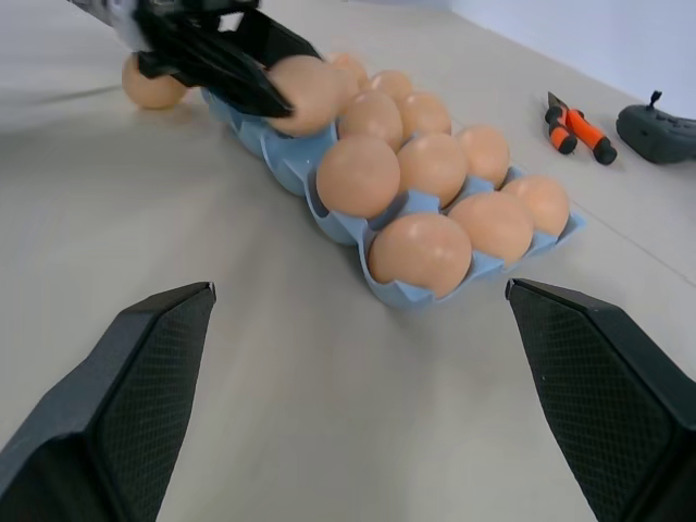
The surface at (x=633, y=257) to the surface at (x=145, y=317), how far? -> 31.5 cm
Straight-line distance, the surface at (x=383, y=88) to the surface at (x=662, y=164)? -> 32.1 cm
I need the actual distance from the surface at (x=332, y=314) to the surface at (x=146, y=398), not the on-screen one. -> 13.7 cm
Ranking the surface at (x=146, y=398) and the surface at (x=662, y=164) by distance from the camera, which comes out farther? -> The surface at (x=662, y=164)
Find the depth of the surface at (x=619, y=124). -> 46.5 cm
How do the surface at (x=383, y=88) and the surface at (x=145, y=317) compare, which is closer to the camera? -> The surface at (x=145, y=317)
